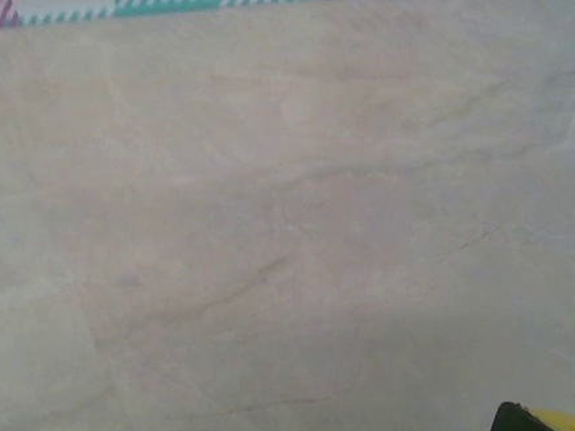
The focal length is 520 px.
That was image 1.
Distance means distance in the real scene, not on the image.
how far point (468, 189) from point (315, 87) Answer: 11.8 centimeters
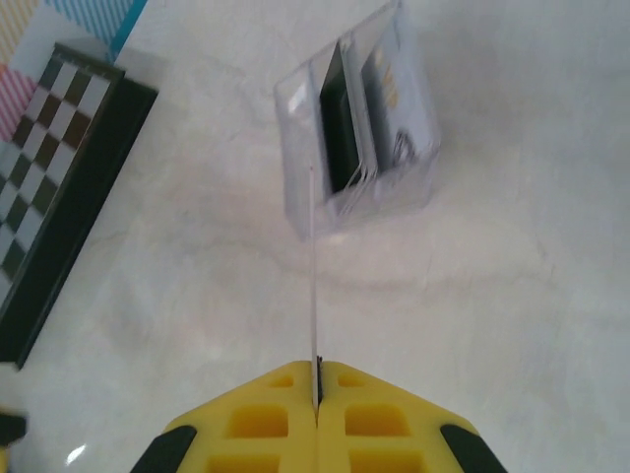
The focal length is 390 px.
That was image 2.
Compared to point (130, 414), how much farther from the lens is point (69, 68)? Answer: 10.6 centimeters
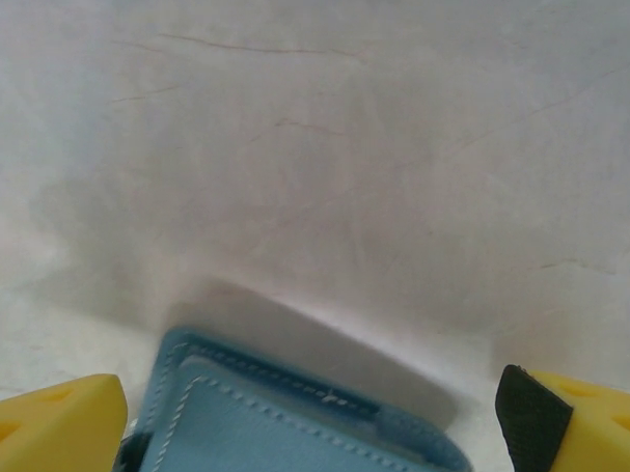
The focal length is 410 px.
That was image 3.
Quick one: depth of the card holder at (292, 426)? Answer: 9.2 centimeters
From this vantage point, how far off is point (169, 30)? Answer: 8.8 centimeters
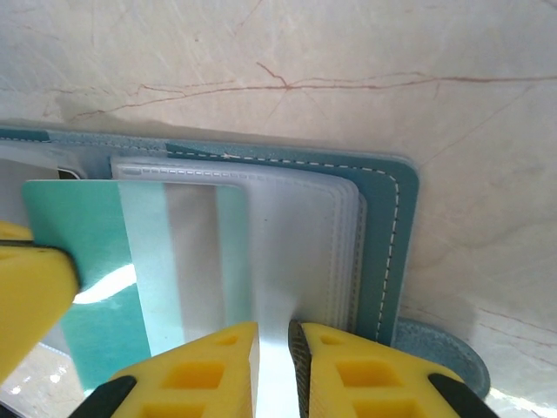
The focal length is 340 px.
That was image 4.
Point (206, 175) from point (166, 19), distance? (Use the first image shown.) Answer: 18.1 centimeters
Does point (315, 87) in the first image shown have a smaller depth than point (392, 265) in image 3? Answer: No
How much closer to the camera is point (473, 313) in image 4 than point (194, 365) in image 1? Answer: 13.3 centimeters
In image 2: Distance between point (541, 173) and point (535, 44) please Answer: 8.4 centimeters
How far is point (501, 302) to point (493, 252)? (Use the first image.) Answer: 2.7 centimeters
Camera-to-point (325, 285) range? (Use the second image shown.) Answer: 27.4 centimeters
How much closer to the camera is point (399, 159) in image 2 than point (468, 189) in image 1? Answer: 7.3 centimeters
